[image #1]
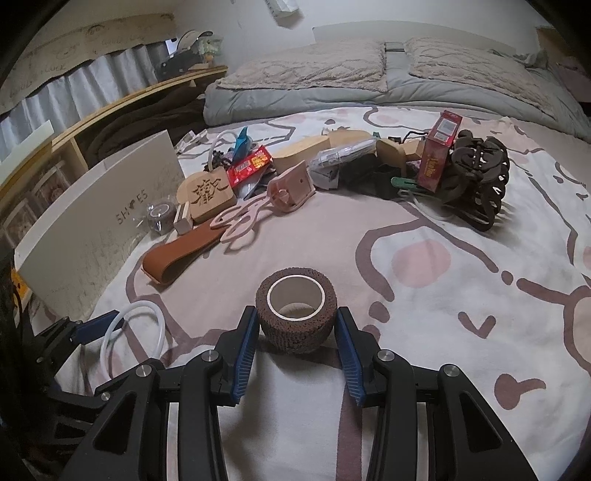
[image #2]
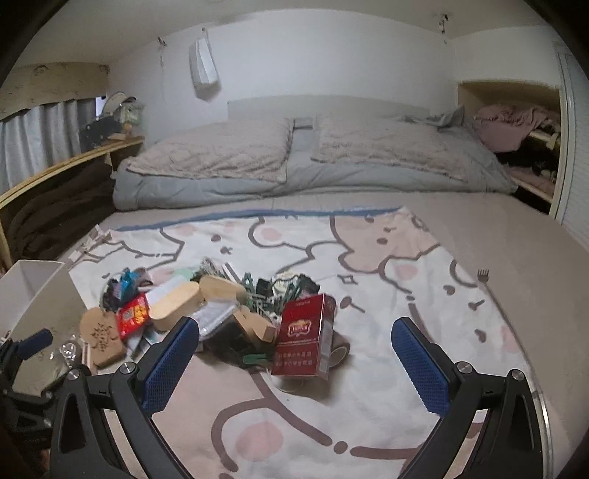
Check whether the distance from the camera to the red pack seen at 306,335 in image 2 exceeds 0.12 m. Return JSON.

{"result": true}

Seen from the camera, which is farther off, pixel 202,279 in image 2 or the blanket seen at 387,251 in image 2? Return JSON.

{"result": "blanket seen at 387,251 in image 2"}

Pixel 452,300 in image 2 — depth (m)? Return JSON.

{"result_m": 0.28}

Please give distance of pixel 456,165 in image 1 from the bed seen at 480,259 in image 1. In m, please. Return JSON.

{"result_m": 0.07}

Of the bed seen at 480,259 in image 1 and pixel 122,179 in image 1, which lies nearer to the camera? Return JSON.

{"result": "bed seen at 480,259 in image 1"}

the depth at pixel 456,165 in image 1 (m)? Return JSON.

{"result_m": 0.14}

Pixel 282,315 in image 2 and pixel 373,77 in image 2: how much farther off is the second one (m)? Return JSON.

{"result_m": 0.66}

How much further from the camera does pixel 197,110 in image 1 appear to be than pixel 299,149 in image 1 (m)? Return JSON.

{"result_m": 0.49}

